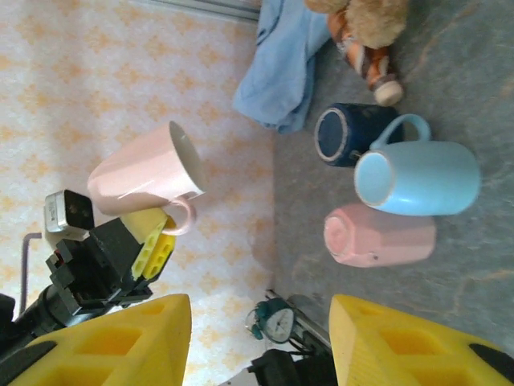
(1) Should the camera pan left to bring the blue cup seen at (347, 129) to the centre of the shot?
Solution: No
(2) From the camera's perspective, is 'to the left of the mouth-up cream mug seen at (156, 172)' a wrong description of where the light blue mug seen at (422, 177) is?
Solution: Yes
(3) If an outpainting tool extended the scene outward past the mouth-up cream mug seen at (156, 172), away from the blue cup, which border would grow, right or left?
Solution: Left
